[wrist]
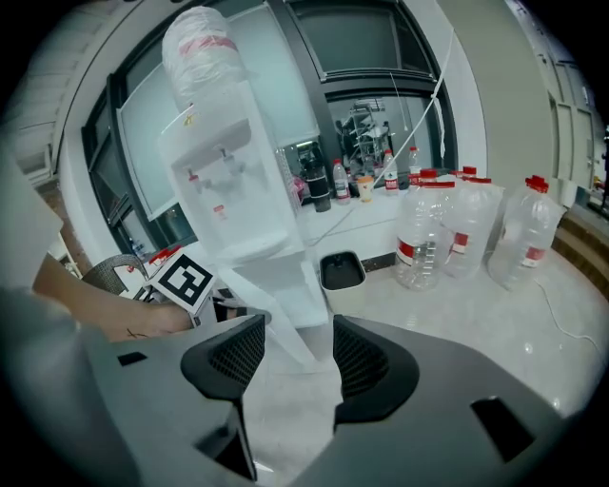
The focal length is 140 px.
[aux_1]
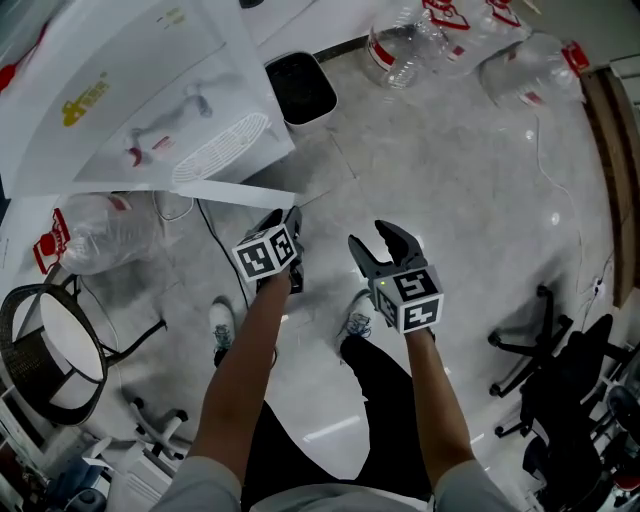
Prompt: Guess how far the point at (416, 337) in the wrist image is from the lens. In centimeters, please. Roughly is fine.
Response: 6 cm.

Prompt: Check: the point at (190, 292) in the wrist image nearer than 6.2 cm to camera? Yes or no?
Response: No.

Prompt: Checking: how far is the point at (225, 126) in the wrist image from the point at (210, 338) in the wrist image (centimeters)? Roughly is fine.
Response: 38 cm.

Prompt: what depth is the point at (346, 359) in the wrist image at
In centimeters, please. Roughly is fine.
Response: 8 cm.

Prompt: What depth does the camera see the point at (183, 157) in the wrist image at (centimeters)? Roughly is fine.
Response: 27 cm.

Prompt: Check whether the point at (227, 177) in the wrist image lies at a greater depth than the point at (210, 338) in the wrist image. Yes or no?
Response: Yes.

